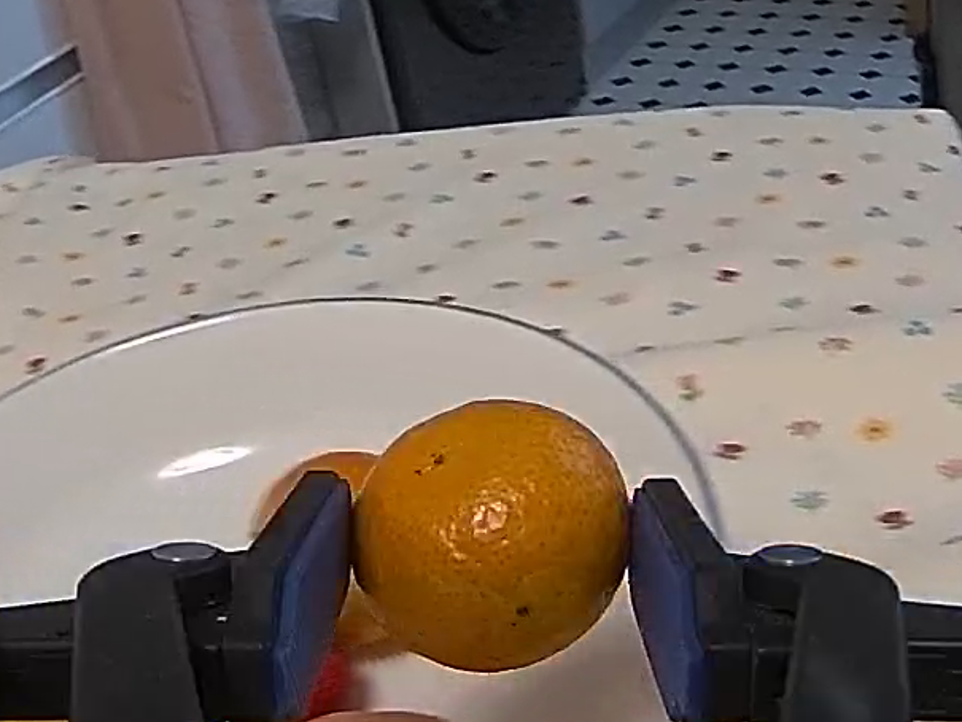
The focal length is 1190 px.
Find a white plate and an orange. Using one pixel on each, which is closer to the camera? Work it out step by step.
White plate: at (148, 441), depth ≈ 29.8 cm
Orange: at (493, 519), depth ≈ 12.9 cm
Compare the depths: 12.9 < 29.8
Closer to the camera: orange
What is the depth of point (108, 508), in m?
0.288
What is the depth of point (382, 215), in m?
0.438
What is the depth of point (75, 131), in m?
1.263
